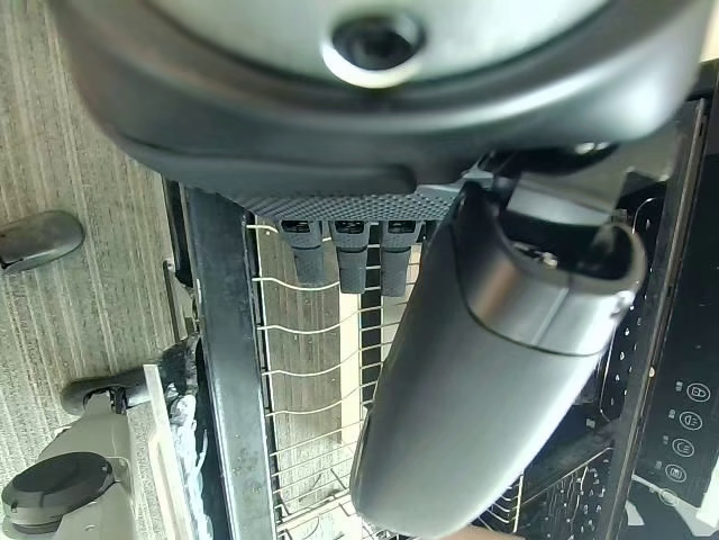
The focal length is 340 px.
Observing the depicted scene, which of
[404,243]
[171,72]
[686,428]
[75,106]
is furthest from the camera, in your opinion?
[75,106]

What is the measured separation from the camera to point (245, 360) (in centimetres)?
17.5

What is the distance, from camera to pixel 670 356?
0.280m

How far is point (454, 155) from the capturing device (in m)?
0.056

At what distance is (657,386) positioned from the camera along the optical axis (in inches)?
11.43

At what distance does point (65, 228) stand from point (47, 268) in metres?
0.074

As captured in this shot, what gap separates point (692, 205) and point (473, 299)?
11.77 inches

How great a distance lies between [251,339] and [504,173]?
0.499 ft

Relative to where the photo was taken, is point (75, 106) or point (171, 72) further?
point (75, 106)

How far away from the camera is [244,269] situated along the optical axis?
0.164 metres

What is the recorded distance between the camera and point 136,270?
61.9cm

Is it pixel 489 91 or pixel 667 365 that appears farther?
pixel 667 365

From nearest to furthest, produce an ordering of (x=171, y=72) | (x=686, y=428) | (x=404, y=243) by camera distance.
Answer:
(x=171, y=72), (x=404, y=243), (x=686, y=428)

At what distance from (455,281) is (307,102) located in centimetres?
3.8

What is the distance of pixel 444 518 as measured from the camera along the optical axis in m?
0.082

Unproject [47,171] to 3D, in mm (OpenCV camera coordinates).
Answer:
(-518, -180, 527)

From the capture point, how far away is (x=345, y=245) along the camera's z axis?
0.487 feet

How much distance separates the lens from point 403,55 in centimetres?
4.4

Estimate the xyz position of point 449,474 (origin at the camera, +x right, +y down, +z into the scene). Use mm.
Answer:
(16, 41, 75)

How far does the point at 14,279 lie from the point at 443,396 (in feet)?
2.485

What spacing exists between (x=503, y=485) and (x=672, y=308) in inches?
11.45

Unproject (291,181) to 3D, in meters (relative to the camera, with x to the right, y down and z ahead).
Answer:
(-0.016, -0.019, 0.062)

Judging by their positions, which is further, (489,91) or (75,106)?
(75,106)
